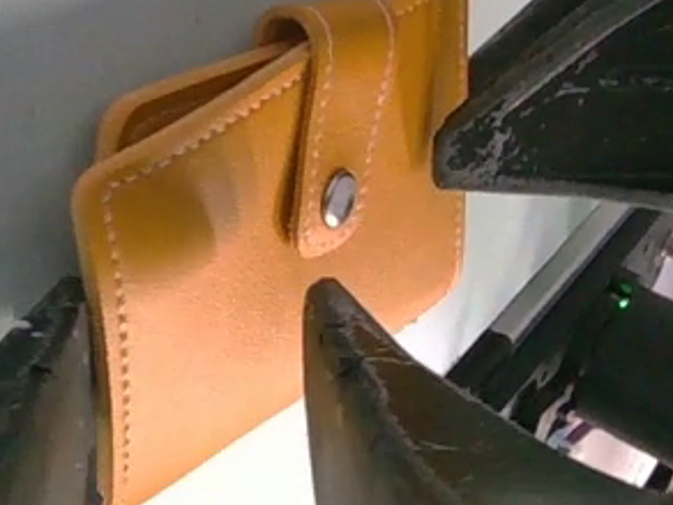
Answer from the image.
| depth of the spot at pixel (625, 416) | 41.9 cm |
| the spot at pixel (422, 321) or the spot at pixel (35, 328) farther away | the spot at pixel (422, 321) |
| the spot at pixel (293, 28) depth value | 15.9 cm |
